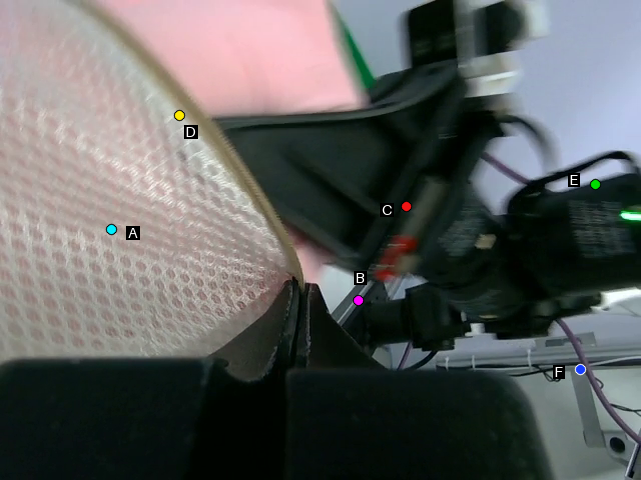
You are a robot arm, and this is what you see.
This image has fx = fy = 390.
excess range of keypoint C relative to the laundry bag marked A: 3.9 cm
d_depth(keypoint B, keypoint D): 45.1 cm
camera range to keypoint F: 72.8 cm
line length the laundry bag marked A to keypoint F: 85.8 cm
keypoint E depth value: 18.8 cm
